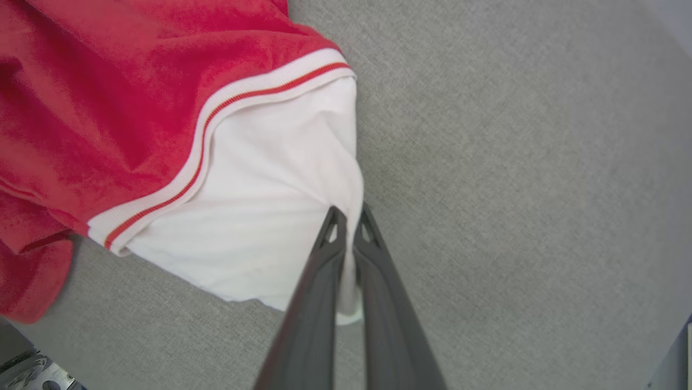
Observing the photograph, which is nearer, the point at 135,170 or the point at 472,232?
the point at 135,170

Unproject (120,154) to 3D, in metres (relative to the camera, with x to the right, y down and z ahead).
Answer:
(-0.114, -0.020, 0.131)

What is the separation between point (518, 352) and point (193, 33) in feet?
0.91

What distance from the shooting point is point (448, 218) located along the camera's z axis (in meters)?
0.16

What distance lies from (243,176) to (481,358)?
186 millimetres

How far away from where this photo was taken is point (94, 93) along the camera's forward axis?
13.1 centimetres

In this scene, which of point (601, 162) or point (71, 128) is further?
point (601, 162)

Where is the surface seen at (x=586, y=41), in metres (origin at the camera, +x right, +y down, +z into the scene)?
(0.171, -0.107, 0.177)

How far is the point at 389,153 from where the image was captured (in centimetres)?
15.6

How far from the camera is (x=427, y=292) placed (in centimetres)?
16.3

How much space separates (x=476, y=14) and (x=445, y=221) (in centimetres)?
13.3

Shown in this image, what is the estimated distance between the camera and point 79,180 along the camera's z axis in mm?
129

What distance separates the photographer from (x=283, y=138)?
13.2cm

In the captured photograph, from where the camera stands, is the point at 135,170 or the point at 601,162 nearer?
the point at 135,170

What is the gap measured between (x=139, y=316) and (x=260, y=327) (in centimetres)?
7.4

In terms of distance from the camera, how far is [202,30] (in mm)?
138

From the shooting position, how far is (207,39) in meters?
0.13

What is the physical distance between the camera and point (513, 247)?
16.7 cm

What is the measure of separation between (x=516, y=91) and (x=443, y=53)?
5.4 cm

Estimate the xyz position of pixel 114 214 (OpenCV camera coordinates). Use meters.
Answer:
(-0.115, 0.011, 0.127)

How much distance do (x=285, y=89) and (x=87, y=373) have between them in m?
0.22
